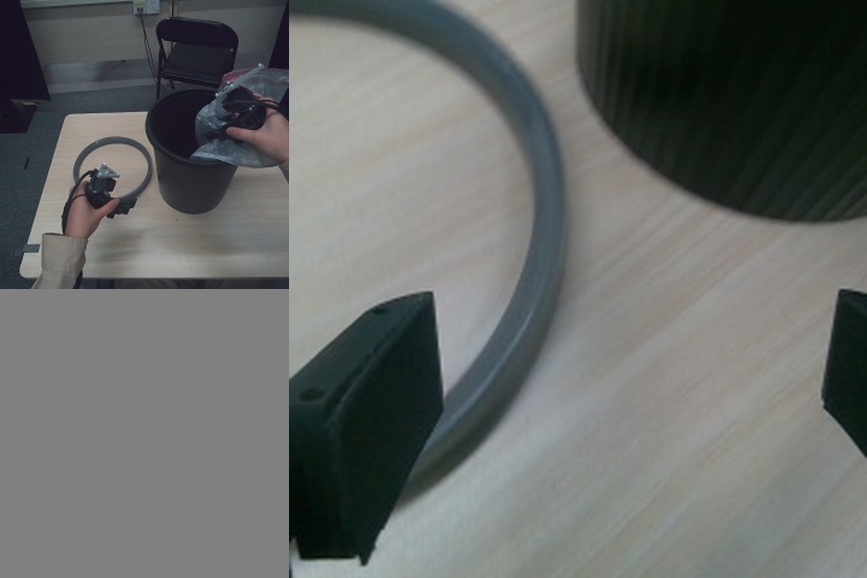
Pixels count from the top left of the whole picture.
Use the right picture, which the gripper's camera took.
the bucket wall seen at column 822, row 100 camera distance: 17.2 cm.
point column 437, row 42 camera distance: 24.9 cm.
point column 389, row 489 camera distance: 7.8 cm.
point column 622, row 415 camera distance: 18.9 cm.
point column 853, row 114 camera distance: 17.1 cm.
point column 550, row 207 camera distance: 20.7 cm.
